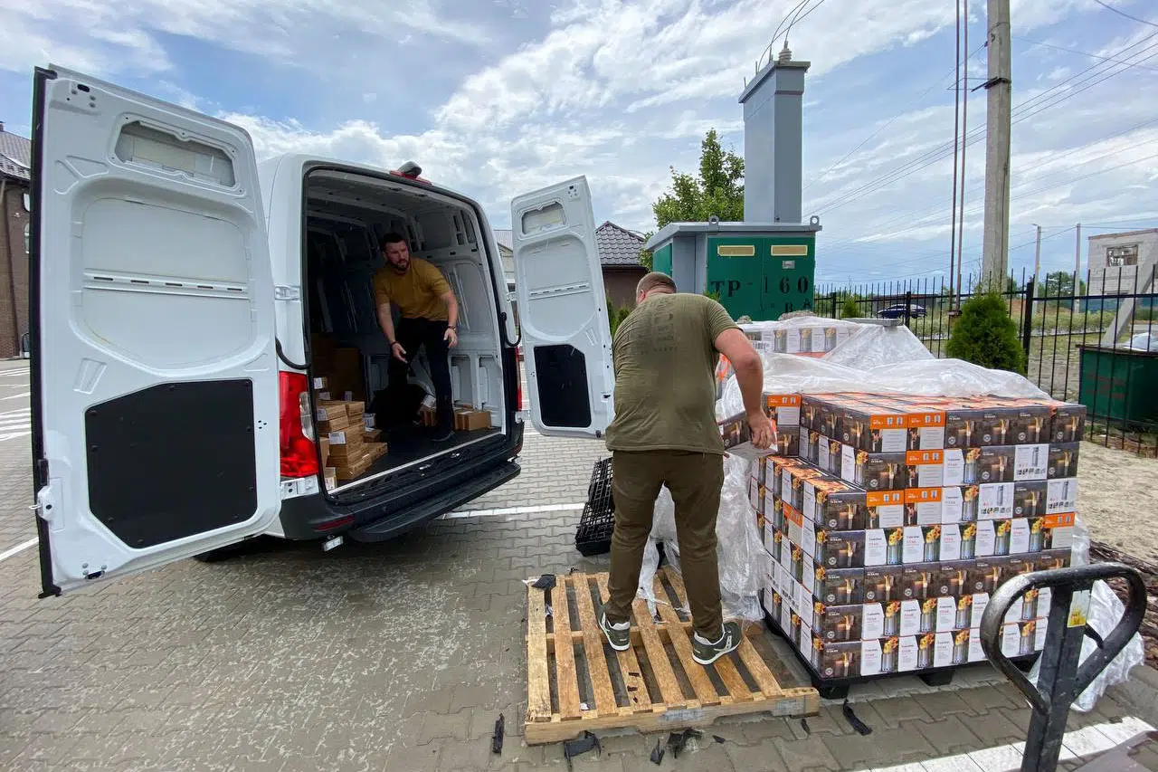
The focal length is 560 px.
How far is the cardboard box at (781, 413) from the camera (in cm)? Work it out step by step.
Opposite edges: (765, 403), (801, 403)
Actual size ~ 17.9 cm
Size in the image = 801 - 765 = 36 px
Depth = focal length * actual size / size in the image = 560 * 17.9 / 36 = 278.4 cm
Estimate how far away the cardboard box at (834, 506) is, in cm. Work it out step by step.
Opposite edges: (802, 503), (865, 503)
Actual size ~ 25.9 cm
Size in the image = 865 - 802 = 63 px
Depth = focal length * actual size / size in the image = 560 * 25.9 / 63 = 230.2 cm
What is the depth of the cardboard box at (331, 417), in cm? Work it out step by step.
Opposite edges: (328, 401), (328, 432)
Actual size ~ 19.4 cm
Size in the image = 432 - 401 = 31 px
Depth = focal length * actual size / size in the image = 560 * 19.4 / 31 = 350.5 cm
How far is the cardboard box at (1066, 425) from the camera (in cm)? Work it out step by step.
Opposite edges: (1067, 403), (1067, 442)
Actual size ~ 17.1 cm
Size in the image = 442 - 403 = 39 px
Depth = focal length * actual size / size in the image = 560 * 17.1 / 39 = 245.5 cm
